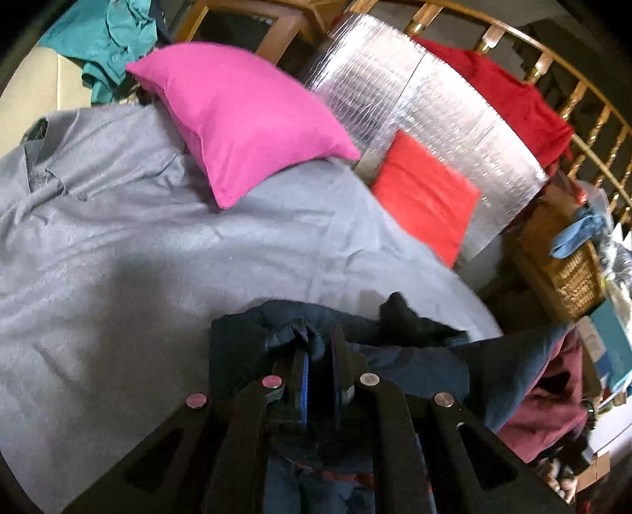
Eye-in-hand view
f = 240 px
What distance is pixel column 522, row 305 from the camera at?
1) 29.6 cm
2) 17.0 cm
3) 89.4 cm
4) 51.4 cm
3
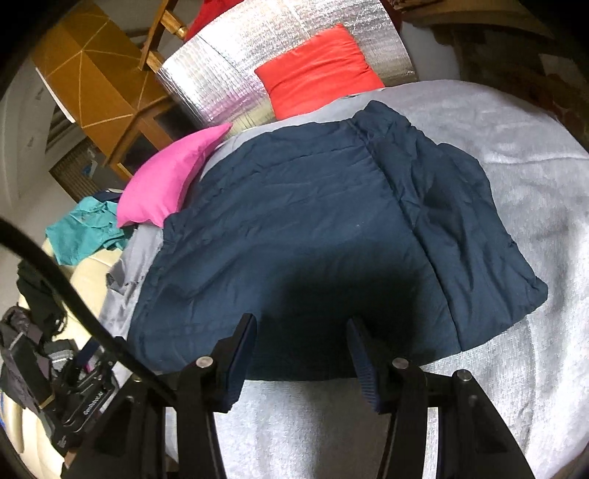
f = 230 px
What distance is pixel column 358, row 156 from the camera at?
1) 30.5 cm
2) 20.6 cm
2
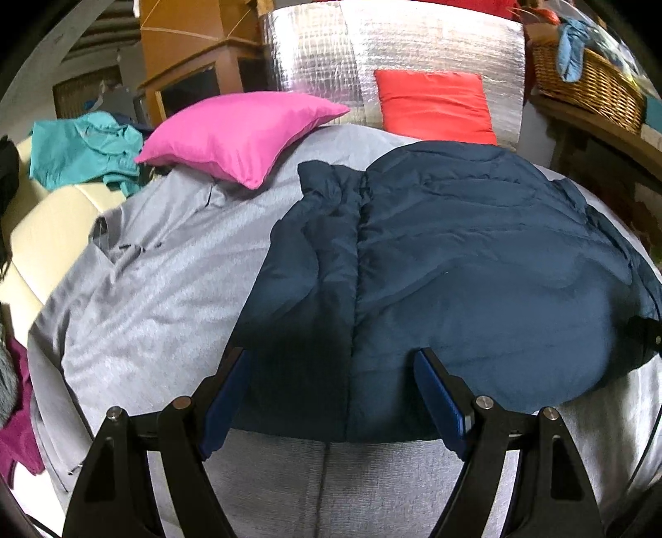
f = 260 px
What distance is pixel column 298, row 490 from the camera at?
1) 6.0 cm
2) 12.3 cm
2
